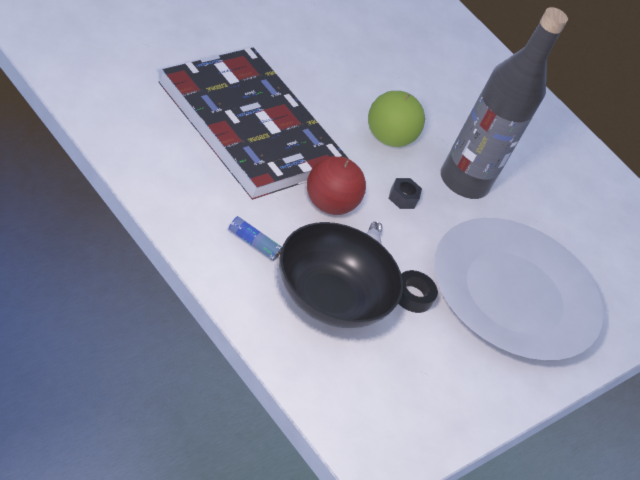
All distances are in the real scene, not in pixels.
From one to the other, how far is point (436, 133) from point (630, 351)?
0.423 m

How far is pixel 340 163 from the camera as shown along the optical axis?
1.722 meters

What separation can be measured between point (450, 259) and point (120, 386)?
41.84 inches

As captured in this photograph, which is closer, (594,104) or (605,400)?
(605,400)

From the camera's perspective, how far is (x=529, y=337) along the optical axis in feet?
5.616

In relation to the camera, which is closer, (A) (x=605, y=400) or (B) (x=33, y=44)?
(B) (x=33, y=44)

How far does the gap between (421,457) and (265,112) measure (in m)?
0.540

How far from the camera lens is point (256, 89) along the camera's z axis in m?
1.841

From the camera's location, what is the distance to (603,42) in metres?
3.979

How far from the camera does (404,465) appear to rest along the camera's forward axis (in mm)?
1522

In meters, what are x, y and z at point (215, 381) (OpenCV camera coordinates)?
(-0.210, 0.285, 2.698)

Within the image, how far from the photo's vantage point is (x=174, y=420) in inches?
102.54

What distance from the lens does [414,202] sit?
180.5 centimetres

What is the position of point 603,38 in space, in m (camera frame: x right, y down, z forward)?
(0.844, -0.600, 3.994)

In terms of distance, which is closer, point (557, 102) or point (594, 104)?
point (557, 102)

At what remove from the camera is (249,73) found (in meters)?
1.859

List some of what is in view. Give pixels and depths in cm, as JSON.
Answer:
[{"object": "bowl", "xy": [340, 275], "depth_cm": 168.4}, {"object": "nut", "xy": [400, 194], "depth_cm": 179.6}]

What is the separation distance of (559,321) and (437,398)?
0.794ft
